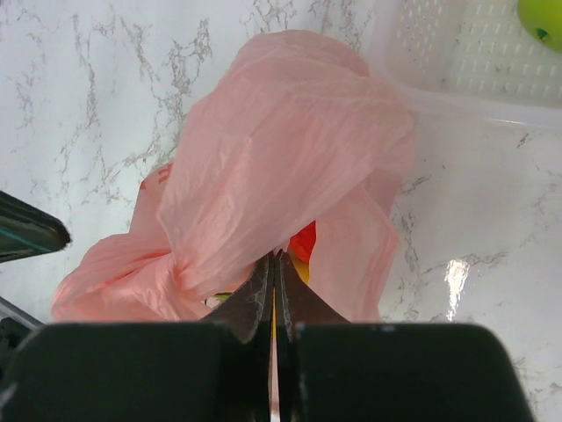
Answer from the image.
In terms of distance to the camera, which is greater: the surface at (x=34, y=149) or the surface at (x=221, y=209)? surface at (x=34, y=149)
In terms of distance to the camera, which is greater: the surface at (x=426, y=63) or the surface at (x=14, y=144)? surface at (x=14, y=144)
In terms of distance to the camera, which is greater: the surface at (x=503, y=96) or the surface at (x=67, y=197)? surface at (x=67, y=197)
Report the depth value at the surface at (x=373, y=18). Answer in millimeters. 335
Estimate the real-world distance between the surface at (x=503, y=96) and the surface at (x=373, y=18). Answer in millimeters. 141
